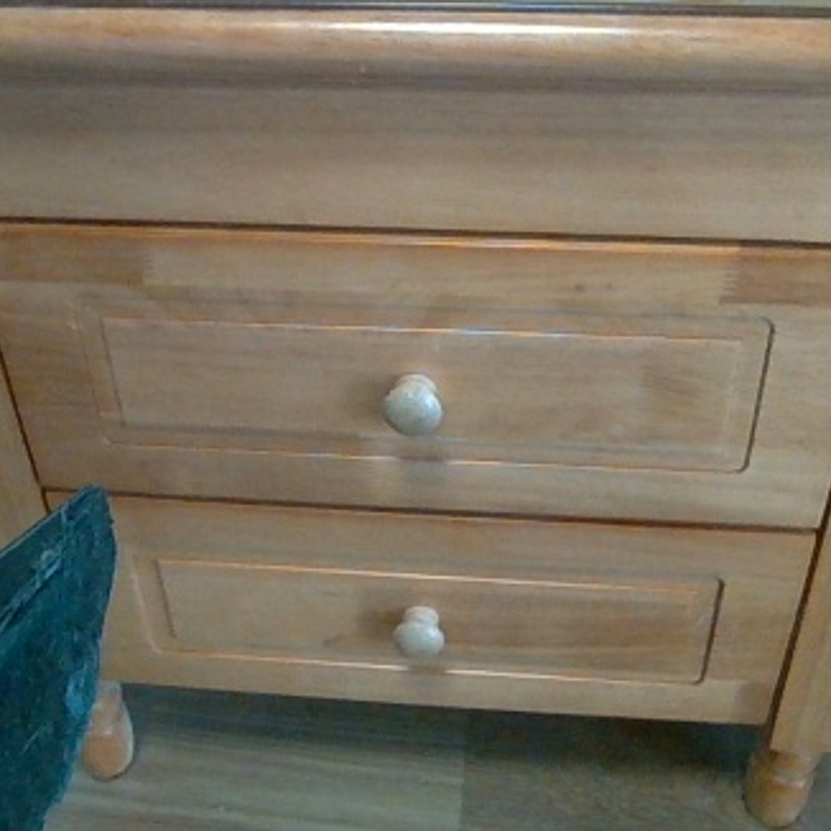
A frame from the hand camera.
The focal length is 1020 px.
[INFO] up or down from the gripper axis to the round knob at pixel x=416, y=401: down
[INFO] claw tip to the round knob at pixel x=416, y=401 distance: 0.322 meters
